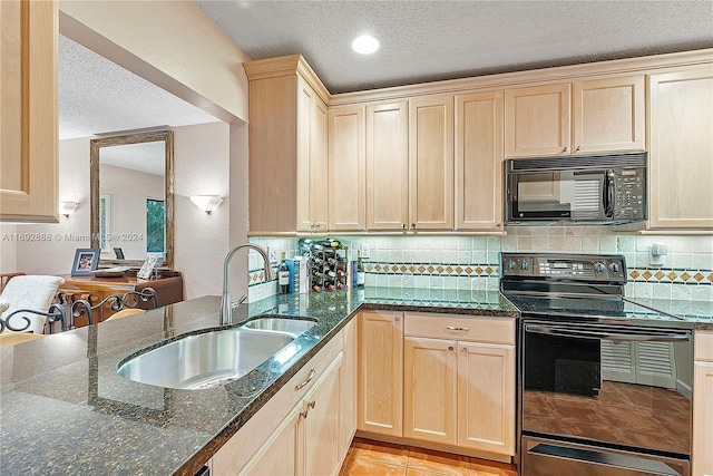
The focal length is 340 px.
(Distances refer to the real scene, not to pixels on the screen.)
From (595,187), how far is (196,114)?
10.6 feet

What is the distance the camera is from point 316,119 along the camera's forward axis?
238cm

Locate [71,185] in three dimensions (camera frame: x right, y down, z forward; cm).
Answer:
(-316, -58, 381)

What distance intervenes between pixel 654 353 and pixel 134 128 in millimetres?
4582

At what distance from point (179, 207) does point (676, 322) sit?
12.8 feet

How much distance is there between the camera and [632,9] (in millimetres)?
1683

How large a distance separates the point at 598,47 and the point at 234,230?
245cm

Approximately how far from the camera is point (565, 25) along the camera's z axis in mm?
1815

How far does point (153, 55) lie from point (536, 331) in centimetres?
223

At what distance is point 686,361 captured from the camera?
5.57 ft

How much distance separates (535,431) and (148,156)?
4062 millimetres

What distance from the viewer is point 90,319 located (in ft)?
6.66

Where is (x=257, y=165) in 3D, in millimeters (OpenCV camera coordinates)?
(-611, -449, 2129)

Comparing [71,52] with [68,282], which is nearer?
[71,52]

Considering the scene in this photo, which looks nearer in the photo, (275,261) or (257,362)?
(257,362)

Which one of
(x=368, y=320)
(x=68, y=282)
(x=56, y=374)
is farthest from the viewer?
(x=68, y=282)

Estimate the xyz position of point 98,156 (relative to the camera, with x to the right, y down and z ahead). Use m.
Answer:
(-2.77, -0.87, 3.69)

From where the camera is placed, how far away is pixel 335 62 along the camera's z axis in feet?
7.24

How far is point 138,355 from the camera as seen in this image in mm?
1223

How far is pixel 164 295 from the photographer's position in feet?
10.6

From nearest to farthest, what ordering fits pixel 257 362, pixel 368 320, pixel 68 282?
pixel 257 362 → pixel 368 320 → pixel 68 282

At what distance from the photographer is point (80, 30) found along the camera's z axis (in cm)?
113

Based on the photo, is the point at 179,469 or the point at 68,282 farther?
the point at 68,282
